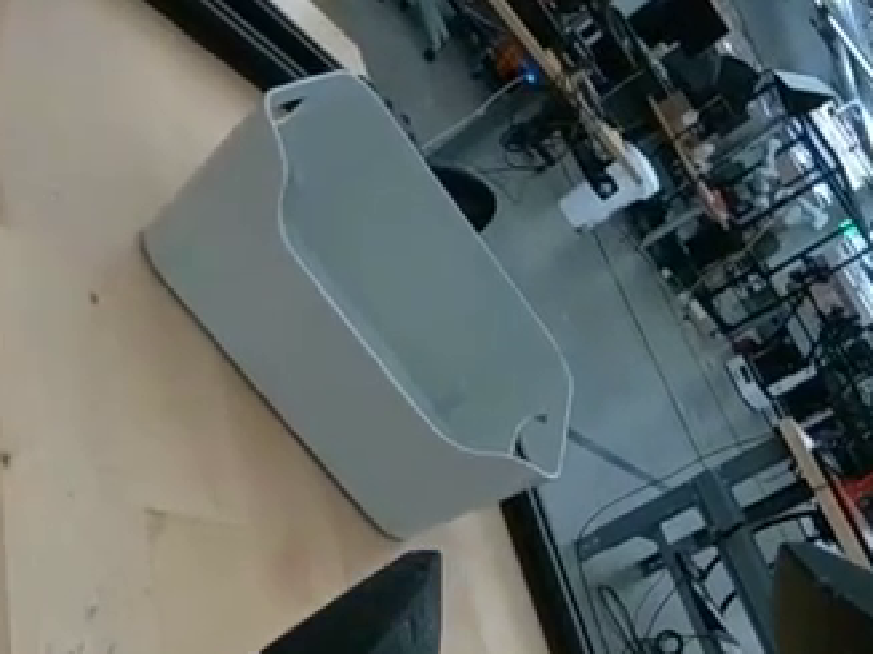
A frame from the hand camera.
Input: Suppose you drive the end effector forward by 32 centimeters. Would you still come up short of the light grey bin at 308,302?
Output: No.
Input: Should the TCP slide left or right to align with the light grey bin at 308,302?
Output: Left.
